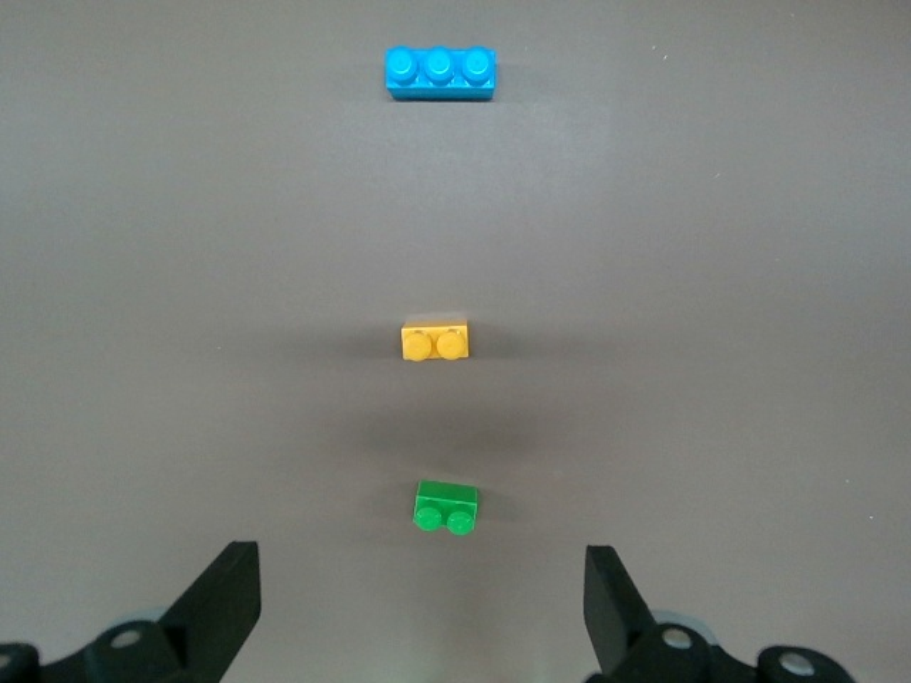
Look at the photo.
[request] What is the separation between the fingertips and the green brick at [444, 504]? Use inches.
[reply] 15.8
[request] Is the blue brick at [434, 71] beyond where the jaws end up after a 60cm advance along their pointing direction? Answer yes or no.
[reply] No
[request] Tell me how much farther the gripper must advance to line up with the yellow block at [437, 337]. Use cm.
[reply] 35.9
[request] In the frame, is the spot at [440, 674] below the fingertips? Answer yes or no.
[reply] Yes
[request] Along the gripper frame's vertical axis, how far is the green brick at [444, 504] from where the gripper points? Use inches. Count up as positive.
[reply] -5.1
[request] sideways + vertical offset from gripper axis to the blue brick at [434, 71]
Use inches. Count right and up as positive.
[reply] (-0.4, 10.4)
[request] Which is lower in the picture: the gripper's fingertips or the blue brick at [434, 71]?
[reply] The gripper's fingertips
